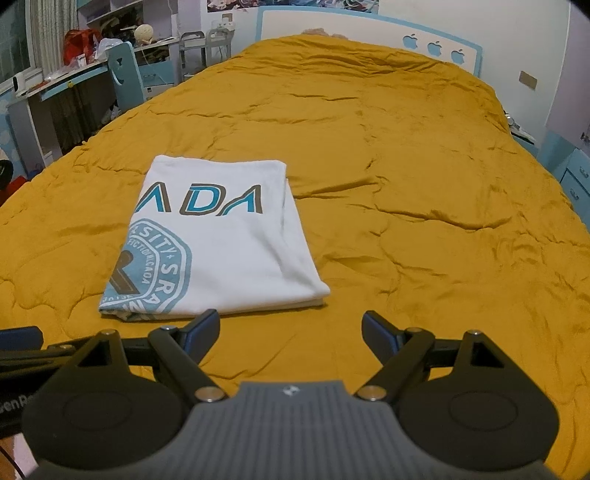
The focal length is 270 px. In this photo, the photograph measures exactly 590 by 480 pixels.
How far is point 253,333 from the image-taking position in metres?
0.267

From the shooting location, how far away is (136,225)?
0.341m

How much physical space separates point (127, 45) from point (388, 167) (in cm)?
126.0

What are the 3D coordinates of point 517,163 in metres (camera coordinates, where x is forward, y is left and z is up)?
(0.683, -0.767, 0.291)

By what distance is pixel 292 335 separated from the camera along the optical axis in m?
0.271

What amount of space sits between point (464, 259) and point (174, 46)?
83.32 inches

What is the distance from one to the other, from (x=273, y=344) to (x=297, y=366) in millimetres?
34

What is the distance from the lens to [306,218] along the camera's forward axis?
41.7 cm

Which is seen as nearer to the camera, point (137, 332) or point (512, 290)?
point (137, 332)

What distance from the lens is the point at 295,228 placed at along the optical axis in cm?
36.6

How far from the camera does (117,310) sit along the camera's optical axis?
9.57 inches

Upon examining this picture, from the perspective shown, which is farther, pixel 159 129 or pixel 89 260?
pixel 159 129

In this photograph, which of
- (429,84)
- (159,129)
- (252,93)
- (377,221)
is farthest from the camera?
(429,84)

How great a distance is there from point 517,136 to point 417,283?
164.7 centimetres

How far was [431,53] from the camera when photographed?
134.5 centimetres

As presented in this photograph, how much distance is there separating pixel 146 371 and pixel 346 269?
0.259 metres

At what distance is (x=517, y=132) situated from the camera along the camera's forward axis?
1.166m

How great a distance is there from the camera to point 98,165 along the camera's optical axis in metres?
0.500

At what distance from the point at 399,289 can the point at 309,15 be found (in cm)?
201.3

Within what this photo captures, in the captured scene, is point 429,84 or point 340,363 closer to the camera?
point 340,363

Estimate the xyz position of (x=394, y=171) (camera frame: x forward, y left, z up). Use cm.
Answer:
(55.0, -21.3, 16.4)

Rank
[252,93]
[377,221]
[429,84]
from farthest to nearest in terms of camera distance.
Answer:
1. [429,84]
2. [252,93]
3. [377,221]

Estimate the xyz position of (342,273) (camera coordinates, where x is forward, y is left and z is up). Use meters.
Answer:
(0.343, -0.061, -0.032)
